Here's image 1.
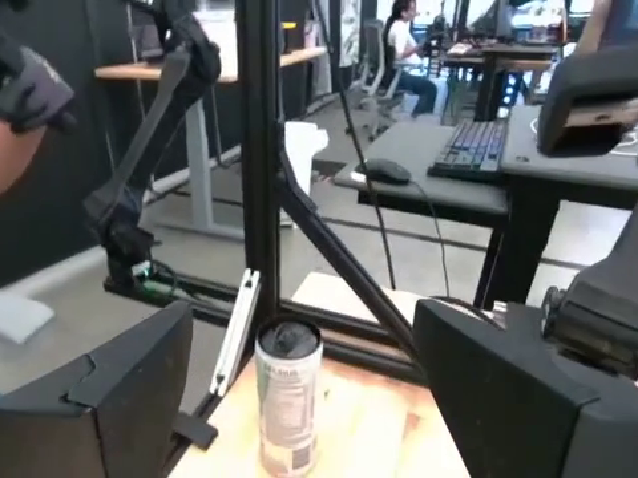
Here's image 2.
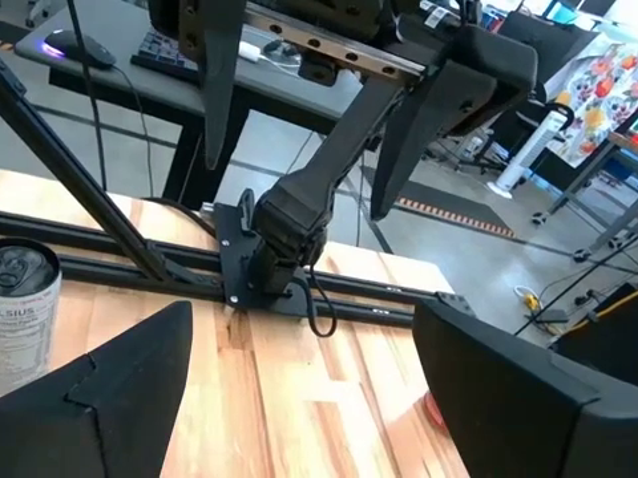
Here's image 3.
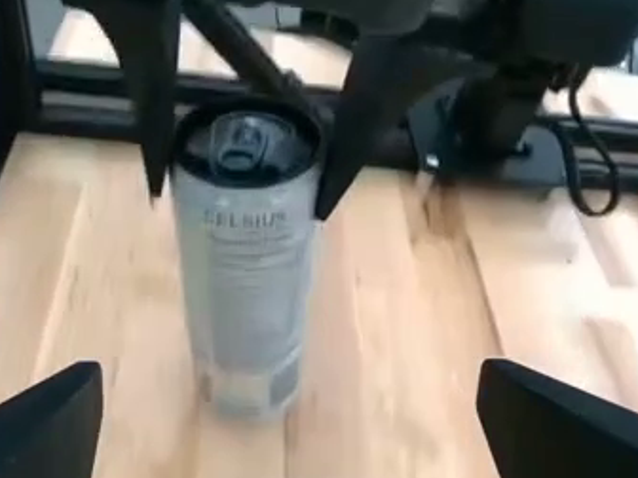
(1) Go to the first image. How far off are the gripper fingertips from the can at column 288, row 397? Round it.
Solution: 27 cm.
